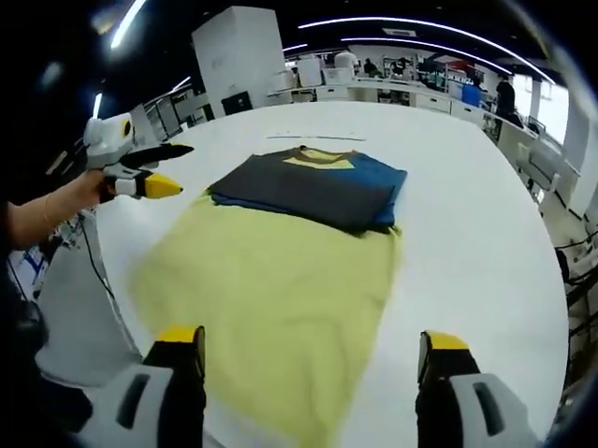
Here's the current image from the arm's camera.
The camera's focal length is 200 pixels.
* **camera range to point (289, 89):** 2.177 m.
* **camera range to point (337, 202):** 0.260 m.
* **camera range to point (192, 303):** 0.195 m.
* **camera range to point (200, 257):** 0.244 m.
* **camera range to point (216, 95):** 2.445 m.
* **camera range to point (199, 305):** 0.192 m.
